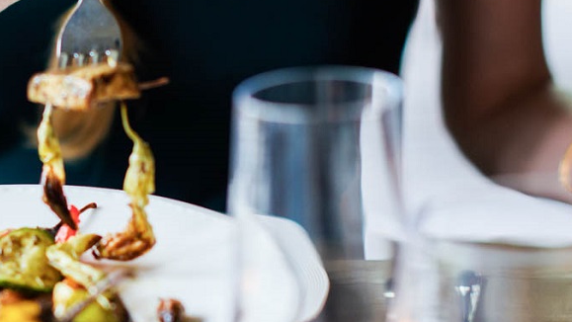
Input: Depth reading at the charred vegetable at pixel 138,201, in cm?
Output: It's about 91.4 centimetres away.
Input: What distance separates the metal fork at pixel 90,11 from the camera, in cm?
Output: I'd estimate 93.7 centimetres.
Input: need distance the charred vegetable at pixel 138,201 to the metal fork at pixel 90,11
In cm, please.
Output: It comes to 10.6 centimetres.
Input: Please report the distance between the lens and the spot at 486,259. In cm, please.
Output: Approximately 69.2 centimetres.
